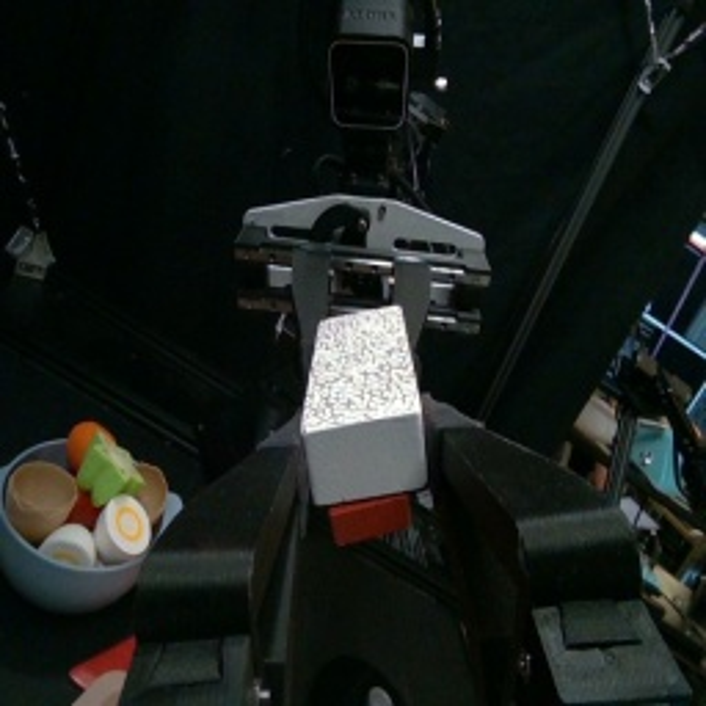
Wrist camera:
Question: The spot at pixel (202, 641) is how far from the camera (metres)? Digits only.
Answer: 0.070

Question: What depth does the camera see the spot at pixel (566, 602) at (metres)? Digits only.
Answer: 0.072

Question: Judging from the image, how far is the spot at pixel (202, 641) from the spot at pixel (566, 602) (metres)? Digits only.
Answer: 0.060

